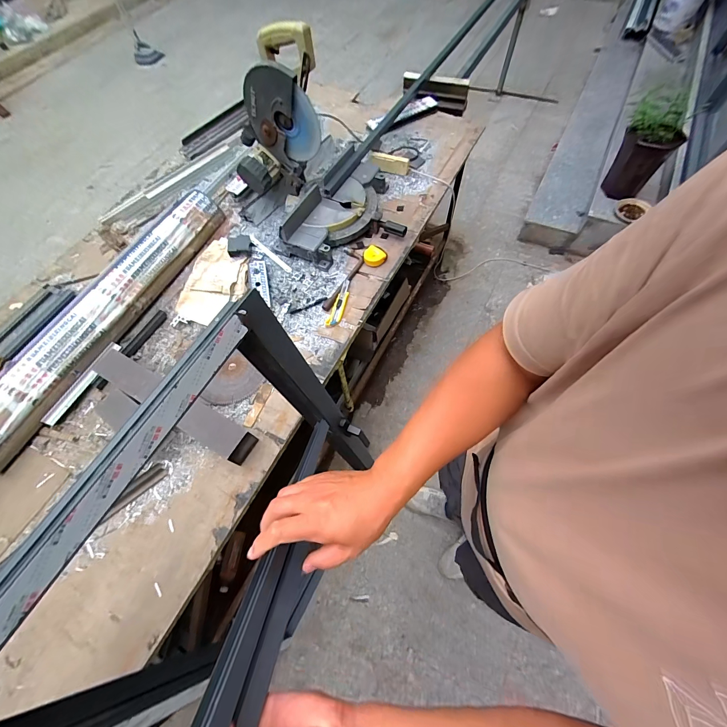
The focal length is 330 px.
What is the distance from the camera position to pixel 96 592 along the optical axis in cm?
73.9

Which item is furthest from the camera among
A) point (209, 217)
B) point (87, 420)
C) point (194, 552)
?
point (209, 217)

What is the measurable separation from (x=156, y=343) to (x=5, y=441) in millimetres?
434

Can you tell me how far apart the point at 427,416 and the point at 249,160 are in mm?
1118

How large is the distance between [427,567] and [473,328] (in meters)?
1.20

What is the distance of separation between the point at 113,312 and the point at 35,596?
0.86 m

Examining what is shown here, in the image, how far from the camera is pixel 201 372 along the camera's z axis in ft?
1.57

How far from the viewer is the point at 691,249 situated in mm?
189

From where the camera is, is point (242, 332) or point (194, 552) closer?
point (242, 332)

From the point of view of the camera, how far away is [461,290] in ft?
6.39

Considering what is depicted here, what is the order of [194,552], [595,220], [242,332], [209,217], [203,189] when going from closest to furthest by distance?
1. [242,332]
2. [194,552]
3. [209,217]
4. [203,189]
5. [595,220]

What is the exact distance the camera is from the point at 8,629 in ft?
1.20

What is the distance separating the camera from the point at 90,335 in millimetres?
969

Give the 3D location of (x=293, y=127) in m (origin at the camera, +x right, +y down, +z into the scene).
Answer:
(-0.218, -0.737, 1.020)

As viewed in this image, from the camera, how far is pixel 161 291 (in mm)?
1128

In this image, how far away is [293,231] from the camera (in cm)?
110.5

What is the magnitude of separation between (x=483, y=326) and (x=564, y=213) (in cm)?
93.8

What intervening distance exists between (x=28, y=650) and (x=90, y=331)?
0.77m

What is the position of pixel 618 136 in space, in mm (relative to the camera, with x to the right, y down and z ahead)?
(1575, -1405, 2018)

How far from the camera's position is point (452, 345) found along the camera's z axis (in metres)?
1.78

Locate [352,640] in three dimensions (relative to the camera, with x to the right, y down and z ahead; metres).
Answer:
(-0.039, 1.036, 1.222)

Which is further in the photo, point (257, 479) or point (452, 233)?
point (452, 233)

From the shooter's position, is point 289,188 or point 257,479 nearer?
point 257,479
